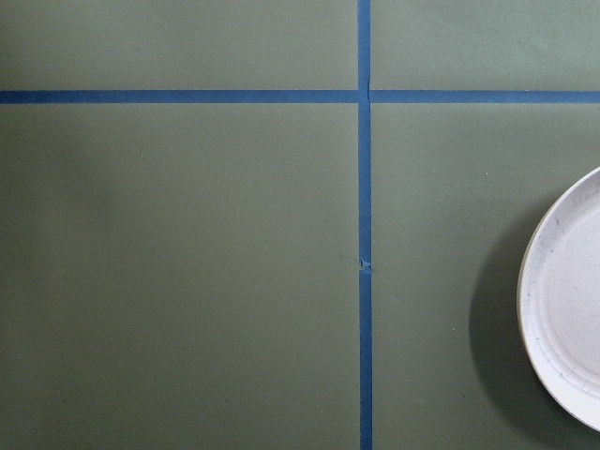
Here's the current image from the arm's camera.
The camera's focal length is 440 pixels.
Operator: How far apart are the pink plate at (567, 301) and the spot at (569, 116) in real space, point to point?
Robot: ~5.9 inches.
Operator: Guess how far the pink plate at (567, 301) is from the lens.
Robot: ~13.8 inches.
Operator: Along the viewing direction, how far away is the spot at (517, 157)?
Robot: ~13.9 inches.
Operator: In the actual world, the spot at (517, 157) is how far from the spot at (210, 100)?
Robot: ~9.8 inches.
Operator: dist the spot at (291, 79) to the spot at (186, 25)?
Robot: ~3.6 inches.
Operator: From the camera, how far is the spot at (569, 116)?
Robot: ~13.9 inches.
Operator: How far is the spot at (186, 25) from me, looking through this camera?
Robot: ~13.3 inches.
